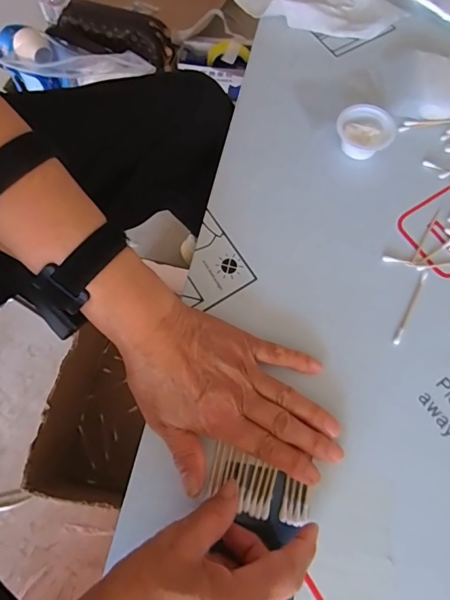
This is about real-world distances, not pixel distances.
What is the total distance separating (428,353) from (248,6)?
0.421m

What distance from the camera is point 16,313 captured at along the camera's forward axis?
0.824 meters

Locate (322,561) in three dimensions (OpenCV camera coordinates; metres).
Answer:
(0.066, 0.172, 0.312)

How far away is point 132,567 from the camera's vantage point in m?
0.255

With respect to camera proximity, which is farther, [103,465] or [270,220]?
[103,465]

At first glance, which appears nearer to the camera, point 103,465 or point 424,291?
point 424,291

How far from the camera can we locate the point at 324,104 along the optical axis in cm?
41.9

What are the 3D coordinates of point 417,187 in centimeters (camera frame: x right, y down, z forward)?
(18.3, -10.8, 39.0)

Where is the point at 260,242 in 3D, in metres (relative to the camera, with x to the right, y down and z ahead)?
(0.034, -0.058, 0.410)

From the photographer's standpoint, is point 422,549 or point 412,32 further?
point 412,32

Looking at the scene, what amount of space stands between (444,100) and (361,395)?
0.300 metres

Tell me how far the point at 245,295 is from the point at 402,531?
0.659ft

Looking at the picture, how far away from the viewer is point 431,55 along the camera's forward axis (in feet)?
1.345

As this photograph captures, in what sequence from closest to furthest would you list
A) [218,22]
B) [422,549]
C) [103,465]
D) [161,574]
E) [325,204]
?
[161,574] < [422,549] < [325,204] < [103,465] < [218,22]

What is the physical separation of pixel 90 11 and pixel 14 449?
86.3cm

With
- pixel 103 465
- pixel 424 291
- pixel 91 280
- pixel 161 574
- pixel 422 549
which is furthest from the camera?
pixel 103 465

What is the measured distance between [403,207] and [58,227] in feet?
0.975

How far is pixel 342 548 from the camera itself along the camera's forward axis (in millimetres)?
315

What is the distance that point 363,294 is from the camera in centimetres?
37.4

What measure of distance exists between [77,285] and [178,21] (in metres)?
0.975

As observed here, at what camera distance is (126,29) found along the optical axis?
0.834m

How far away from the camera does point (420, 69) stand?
0.410 metres

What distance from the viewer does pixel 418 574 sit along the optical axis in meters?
0.311
